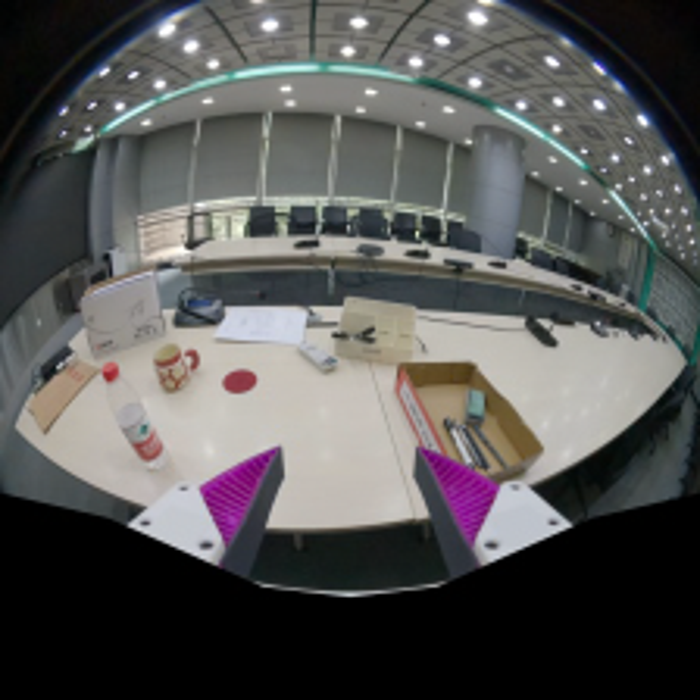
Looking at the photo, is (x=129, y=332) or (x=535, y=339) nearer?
(x=129, y=332)

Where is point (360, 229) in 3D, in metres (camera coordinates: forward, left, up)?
(4.881, -0.176, 2.271)

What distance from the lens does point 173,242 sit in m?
4.182

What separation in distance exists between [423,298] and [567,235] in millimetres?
8197

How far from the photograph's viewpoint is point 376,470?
46.6 centimetres

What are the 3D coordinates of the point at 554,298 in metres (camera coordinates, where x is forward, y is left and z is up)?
(2.681, -2.556, 0.631)

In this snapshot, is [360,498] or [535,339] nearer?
[360,498]

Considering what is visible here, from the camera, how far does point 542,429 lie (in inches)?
21.82

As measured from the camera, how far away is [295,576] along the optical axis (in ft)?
2.815

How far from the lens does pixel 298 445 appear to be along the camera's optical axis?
500 mm

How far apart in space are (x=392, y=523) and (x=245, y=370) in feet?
1.700

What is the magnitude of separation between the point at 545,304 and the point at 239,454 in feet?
11.503

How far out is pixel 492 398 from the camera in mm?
610

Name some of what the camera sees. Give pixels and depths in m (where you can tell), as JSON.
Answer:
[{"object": "open cardboard box", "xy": [464, 414], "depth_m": 0.607}, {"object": "white sign", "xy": [126, 314], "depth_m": 0.652}, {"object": "pale table", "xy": [329, 423], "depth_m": 0.559}, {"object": "round red coaster", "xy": [242, 382], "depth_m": 0.640}, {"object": "mug", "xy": [173, 367], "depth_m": 0.551}, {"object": "clear water bottle", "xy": [135, 414]}]

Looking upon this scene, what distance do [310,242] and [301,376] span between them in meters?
1.691

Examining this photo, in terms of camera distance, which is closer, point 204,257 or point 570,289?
point 204,257

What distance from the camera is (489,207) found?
352.9 cm

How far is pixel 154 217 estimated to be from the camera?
3.760m
